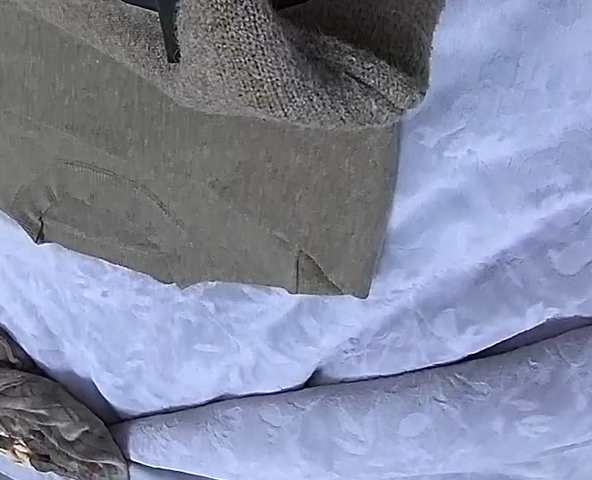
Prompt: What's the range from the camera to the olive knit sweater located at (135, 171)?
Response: 14.1 inches

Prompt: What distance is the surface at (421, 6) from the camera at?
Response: 4.6 inches

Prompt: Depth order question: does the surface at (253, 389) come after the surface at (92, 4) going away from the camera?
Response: yes

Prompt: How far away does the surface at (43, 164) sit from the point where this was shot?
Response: 14.5 inches

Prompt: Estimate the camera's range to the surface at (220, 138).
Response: 12.6 inches

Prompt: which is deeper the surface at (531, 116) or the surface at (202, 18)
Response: the surface at (531, 116)

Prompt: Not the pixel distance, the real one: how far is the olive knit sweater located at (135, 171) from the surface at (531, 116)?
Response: 10.6 inches

